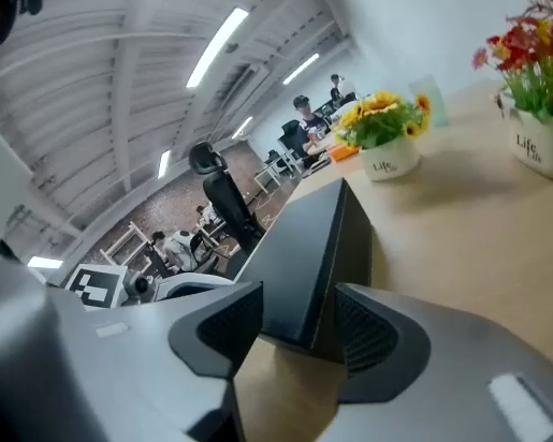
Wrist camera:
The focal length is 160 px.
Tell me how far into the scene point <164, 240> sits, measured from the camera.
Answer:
It's about 252.4 centimeters away.
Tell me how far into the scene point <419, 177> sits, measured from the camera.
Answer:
It's about 21.5 centimeters away.
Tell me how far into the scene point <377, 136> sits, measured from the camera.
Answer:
It's about 22.5 centimeters away.
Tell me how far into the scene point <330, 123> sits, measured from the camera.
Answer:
It's about 181.3 centimeters away.
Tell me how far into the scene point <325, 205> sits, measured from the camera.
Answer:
It's about 14.8 centimeters away.
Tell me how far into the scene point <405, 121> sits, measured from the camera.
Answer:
It's about 18.9 centimeters away.
